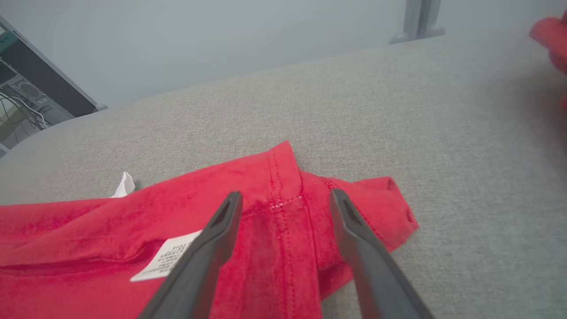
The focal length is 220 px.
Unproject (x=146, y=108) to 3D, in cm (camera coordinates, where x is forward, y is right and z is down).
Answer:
(32.2, -20.2, -10.2)

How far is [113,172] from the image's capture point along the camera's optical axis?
23.7 cm

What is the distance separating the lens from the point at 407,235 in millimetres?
119

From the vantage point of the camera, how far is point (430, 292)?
108 mm

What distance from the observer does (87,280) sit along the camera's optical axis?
14.1cm

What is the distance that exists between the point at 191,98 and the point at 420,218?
0.992ft

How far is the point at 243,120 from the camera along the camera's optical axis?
8.97 inches

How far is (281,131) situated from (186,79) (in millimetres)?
558

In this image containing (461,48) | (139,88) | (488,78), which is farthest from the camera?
(139,88)

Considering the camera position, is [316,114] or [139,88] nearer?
[316,114]

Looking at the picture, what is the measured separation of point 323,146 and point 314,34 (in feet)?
1.412

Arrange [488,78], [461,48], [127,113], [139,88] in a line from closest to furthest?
[488,78]
[461,48]
[127,113]
[139,88]

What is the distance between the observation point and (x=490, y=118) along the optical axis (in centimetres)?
15.5

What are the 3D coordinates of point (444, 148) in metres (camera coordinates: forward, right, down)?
(0.149, 0.111, -0.020)

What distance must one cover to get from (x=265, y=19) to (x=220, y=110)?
0.352 m

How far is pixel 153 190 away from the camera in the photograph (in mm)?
158

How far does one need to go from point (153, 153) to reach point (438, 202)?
0.851 feet

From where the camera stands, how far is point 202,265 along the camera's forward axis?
0.222 feet

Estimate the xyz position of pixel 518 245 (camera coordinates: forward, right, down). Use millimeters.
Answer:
(108, 122, 35)

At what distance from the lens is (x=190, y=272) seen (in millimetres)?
65

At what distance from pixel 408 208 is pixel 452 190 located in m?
0.033

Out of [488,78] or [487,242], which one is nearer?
[487,242]

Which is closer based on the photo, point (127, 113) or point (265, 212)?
point (265, 212)
